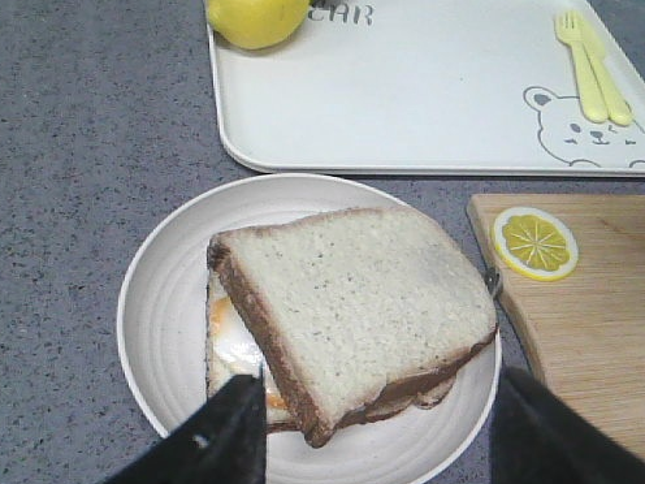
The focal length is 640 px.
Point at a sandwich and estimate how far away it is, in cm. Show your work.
Position in the image: (363, 305)
Edges: (206, 351), (490, 299)
Apparent size = sqrt((490 - 206)**2 + (351 - 299)**2) = 289 px
Actual size ~ 15.4 cm
Depth = focal length * actual size / apparent size = 640 * 15.4 / 289 = 34.1 cm
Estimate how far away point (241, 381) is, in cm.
11.1
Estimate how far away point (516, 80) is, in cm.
55.3
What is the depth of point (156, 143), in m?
0.412
